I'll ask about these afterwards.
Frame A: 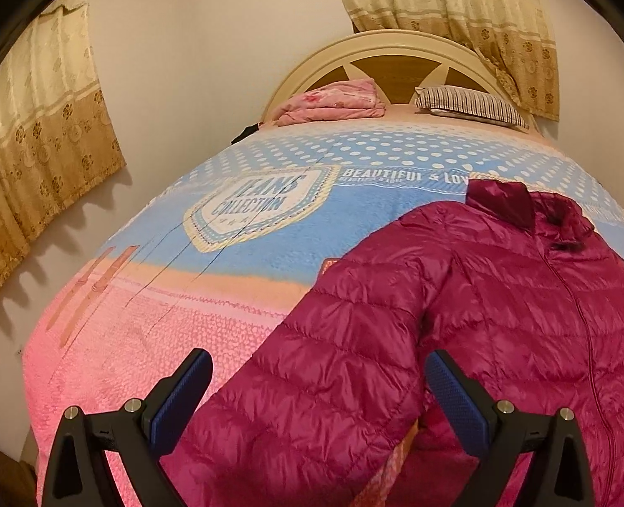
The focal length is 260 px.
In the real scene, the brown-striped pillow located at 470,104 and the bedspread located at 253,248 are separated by 130.4 centimeters, point to point.
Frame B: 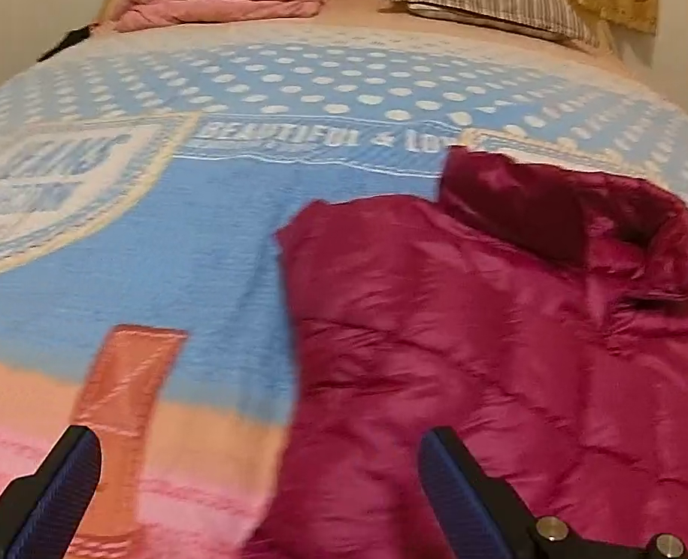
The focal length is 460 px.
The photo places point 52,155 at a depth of 42.6 centimeters.
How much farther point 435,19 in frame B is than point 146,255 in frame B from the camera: 81.7 centimeters.
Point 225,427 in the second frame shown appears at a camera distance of 21.0 centimeters.
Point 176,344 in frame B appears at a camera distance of 24.4 centimeters.
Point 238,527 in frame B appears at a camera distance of 17.3 centimeters.
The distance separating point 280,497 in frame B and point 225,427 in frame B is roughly 6.3 centimeters.
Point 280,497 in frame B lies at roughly 15.7 centimeters from the camera.
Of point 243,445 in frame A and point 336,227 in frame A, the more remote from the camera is point 336,227 in frame A.
